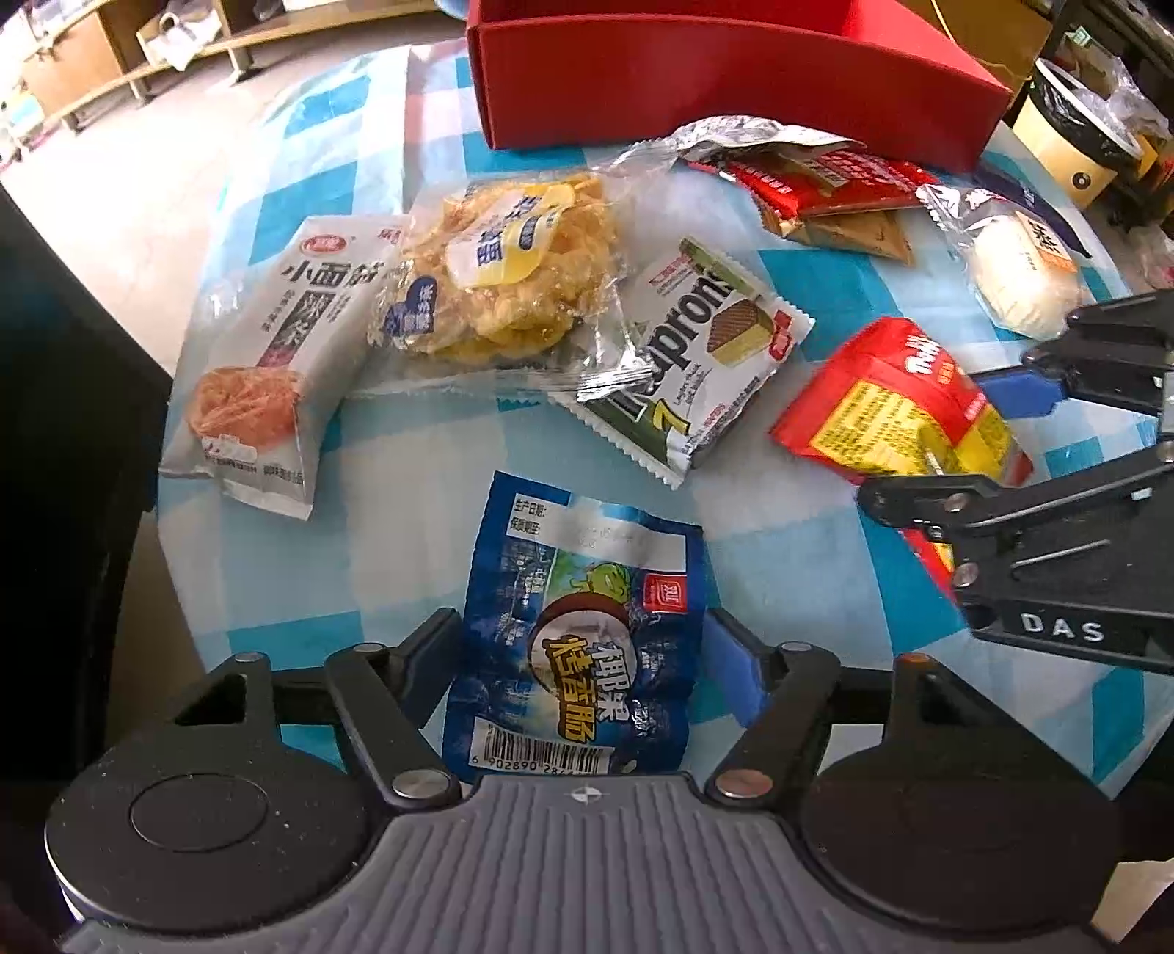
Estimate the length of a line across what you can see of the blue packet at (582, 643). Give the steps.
Actual size ≈ 6.7 cm
Endpoints: (465, 623), (698, 663)
Apparent size = √((698 - 465)² + (663 - 623)²) = 236 px
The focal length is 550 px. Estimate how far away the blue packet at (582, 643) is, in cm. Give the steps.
Depth = focal length × actual size / apparent size = 550 × 6.7 / 236 = 15.6 cm
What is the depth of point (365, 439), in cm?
19.1
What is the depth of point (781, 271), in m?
0.206
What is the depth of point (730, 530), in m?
0.177
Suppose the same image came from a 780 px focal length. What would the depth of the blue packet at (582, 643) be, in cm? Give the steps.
Depth = focal length × actual size / apparent size = 780 × 6.7 / 236 = 22.1 cm
